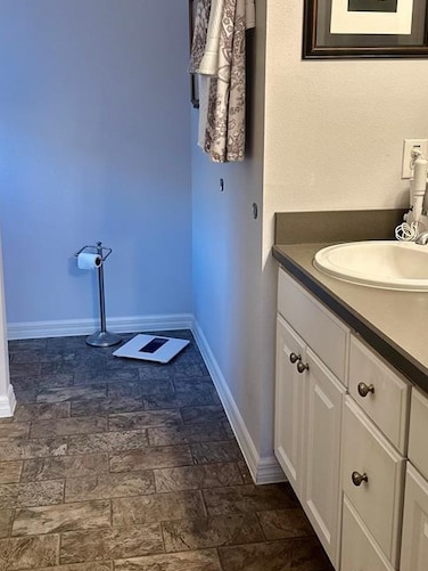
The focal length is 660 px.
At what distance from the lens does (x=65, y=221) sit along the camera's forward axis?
3.49m

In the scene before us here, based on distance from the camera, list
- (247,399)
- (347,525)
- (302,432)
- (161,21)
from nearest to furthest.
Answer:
(347,525) < (302,432) < (247,399) < (161,21)

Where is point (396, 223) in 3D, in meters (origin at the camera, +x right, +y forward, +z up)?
(0.59, 2.14, 0.20)

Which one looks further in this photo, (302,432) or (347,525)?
(302,432)

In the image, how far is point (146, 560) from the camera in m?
1.96

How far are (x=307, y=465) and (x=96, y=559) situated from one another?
2.20 ft

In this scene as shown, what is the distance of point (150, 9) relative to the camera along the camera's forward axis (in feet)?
10.8

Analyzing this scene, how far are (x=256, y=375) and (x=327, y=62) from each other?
1056mm

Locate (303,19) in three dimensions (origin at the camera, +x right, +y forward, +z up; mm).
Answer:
(265, 1914, 786)

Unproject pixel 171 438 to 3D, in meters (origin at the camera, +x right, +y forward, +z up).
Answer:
(-0.17, 2.62, -0.59)

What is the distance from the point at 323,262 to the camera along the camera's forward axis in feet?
5.83

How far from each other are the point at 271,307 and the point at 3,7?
2118mm

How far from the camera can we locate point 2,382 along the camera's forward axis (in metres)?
2.79

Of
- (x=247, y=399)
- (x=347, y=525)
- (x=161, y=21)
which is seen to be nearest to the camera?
(x=347, y=525)

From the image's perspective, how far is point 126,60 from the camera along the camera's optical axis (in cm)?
333

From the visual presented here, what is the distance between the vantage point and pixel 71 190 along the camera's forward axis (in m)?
3.46

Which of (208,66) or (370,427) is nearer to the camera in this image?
(370,427)

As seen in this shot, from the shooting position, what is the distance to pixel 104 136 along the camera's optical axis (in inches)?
135

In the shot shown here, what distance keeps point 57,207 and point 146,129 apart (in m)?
0.62

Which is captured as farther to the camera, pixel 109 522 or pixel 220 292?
pixel 220 292

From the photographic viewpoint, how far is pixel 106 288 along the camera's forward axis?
11.9 ft

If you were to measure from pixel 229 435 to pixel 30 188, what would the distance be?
5.49 feet

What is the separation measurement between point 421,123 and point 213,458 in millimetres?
1383
